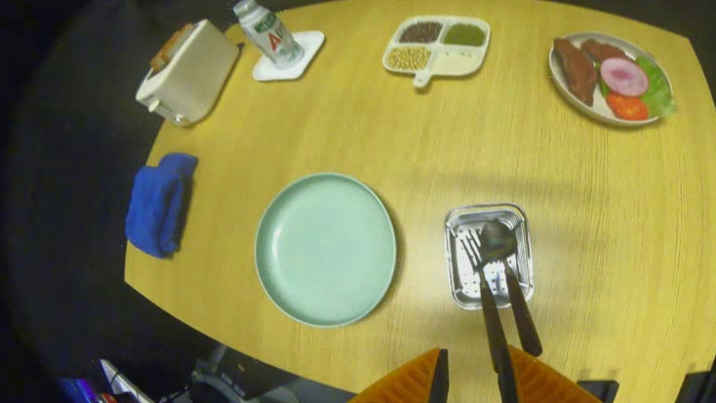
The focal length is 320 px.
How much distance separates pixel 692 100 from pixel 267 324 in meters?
0.772

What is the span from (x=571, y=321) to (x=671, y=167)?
0.912ft

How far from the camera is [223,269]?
487 millimetres

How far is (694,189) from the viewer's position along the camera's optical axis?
243mm

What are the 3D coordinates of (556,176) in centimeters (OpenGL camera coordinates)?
(23.4, 4.0, -33.0)

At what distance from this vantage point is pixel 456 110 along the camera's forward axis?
0.410 metres

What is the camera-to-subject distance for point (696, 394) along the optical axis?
15.2 cm

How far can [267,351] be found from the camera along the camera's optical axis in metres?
0.421

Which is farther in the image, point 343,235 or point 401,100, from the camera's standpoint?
point 401,100

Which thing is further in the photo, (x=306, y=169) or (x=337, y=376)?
(x=306, y=169)

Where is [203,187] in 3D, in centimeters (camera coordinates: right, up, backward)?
(-29.7, 3.5, -55.3)

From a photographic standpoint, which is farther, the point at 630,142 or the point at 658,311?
the point at 630,142

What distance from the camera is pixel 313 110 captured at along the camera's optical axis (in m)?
0.503

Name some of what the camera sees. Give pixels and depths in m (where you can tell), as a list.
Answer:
- wooden table [636, 273]: 0.256 m
- blue cloth [161, 202]
- wire cutlery holder [519, 220]
- white coaster [310, 44]: 0.553 m
- white toaster [188, 72]
- pale green plate [324, 250]: 0.418 m

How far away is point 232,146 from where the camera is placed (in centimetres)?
55.0

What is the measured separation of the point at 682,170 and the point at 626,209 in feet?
0.402

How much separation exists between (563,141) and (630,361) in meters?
0.340

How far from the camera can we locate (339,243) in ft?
1.350
